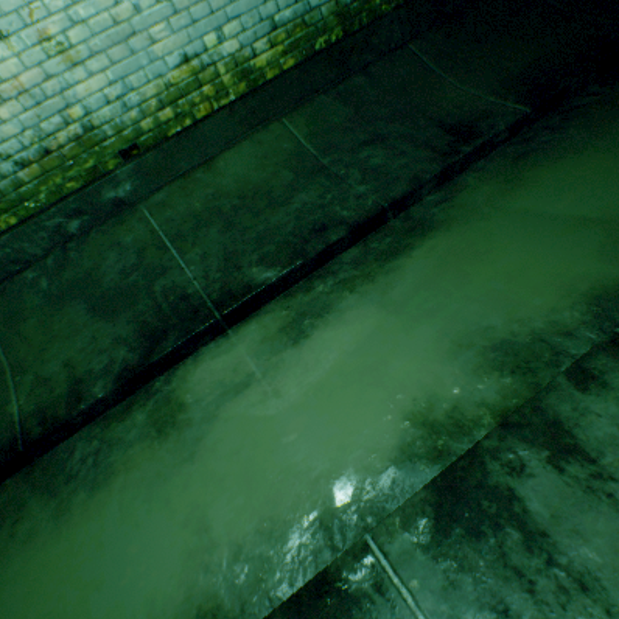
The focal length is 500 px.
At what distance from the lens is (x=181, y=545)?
214 centimetres

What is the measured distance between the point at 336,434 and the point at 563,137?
249 centimetres

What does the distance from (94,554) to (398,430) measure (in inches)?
57.6

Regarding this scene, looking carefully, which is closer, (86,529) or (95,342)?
(86,529)

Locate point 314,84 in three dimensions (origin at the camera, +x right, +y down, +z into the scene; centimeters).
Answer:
(6, -179, 403)

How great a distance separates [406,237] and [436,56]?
1934mm

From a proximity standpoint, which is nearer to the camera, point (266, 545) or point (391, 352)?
point (266, 545)

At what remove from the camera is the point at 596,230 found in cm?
246

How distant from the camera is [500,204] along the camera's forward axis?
9.58 ft

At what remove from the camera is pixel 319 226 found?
3.27 meters

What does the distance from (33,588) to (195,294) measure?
1699mm

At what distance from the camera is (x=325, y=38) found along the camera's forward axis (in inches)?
158

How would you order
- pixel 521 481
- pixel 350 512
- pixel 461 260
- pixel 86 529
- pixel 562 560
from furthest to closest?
pixel 461 260
pixel 86 529
pixel 350 512
pixel 521 481
pixel 562 560

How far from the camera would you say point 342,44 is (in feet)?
13.0

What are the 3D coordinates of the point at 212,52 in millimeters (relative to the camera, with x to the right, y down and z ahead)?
(-677, -1847, 3713)

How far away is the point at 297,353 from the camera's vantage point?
269 centimetres

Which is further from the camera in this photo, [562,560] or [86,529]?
[86,529]

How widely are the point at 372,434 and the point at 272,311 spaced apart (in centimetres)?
116

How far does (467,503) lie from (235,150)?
10.2 ft

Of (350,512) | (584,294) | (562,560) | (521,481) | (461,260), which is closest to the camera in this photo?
(562,560)

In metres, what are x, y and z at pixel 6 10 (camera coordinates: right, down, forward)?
(-1.75, -1.75, 3.16)

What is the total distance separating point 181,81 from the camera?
146 inches

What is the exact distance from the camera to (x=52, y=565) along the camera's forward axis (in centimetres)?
234
